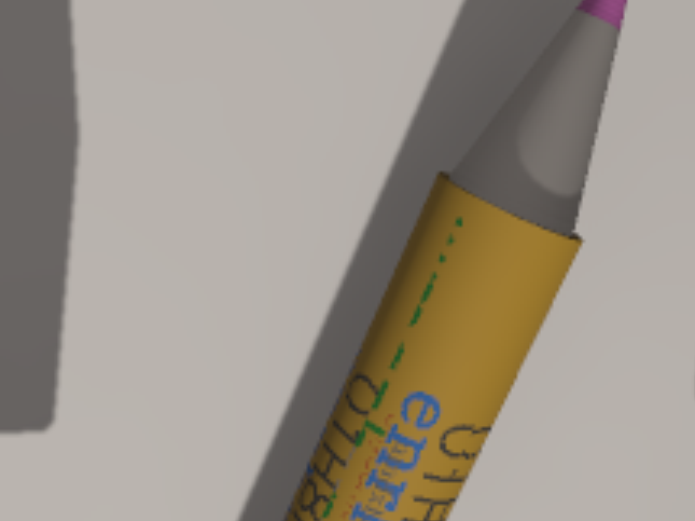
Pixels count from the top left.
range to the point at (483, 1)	12 cm
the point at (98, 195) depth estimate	12 cm
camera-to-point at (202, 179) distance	12 cm
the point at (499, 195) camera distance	10 cm
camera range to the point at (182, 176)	12 cm
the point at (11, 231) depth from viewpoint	12 cm
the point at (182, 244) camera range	12 cm
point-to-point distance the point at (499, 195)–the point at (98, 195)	4 cm
